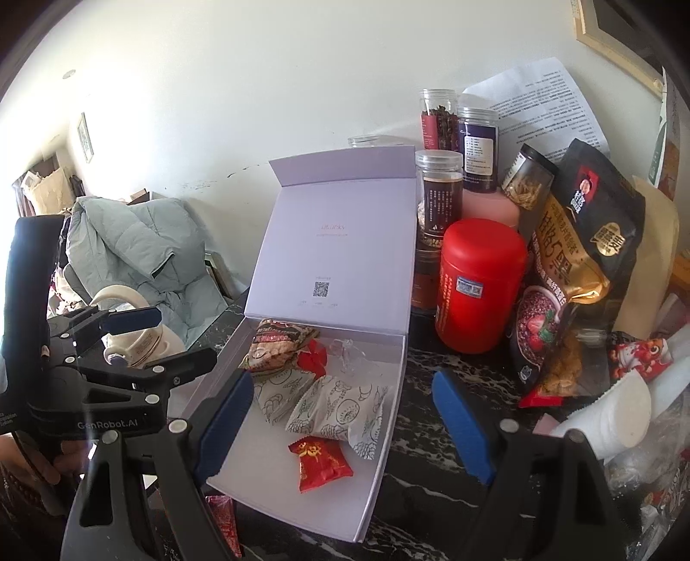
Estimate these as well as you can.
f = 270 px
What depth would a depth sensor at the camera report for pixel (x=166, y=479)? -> 46mm
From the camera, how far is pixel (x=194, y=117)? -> 537mm
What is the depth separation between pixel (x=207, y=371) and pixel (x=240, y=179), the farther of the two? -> 474mm
